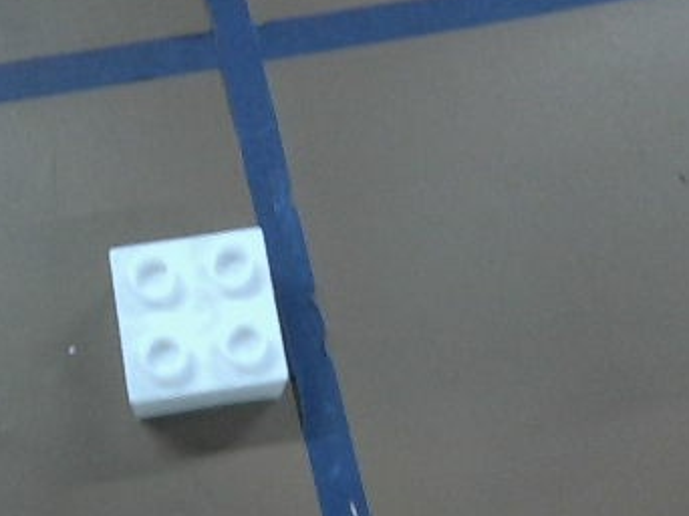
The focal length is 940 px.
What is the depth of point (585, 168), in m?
0.22
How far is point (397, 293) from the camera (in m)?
0.21
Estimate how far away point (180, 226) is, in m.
0.21
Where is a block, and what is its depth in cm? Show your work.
Location: (202, 345)
Edges: (185, 238), (211, 405)
Size in the image = √((211 − 185)² + (405 − 238)²) = 169 px
Actual size ≈ 3.5 cm
Distance = focal length × actual size / size in the image = 940 × 3.5 / 169 = 19.5 cm
